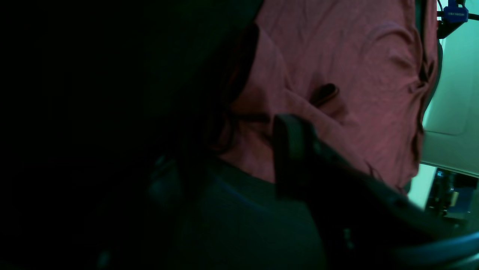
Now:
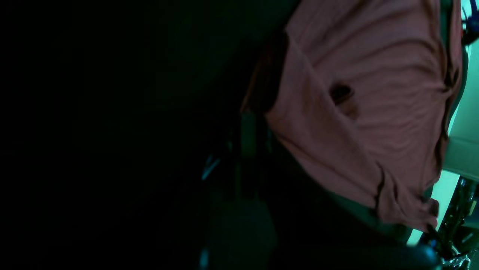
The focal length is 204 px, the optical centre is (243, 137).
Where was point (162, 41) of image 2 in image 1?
out of view
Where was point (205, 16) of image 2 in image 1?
out of view
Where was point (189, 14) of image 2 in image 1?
out of view
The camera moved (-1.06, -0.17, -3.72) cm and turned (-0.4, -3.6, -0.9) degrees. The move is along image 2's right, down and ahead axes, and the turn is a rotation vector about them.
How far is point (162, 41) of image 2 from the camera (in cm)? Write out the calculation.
Same point in image 1: out of view, so can't triangulate
Estimated depth ≈ 10.6 cm
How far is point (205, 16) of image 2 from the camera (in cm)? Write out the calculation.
Same point in image 1: out of view, so can't triangulate
Estimated depth ≈ 11.6 cm
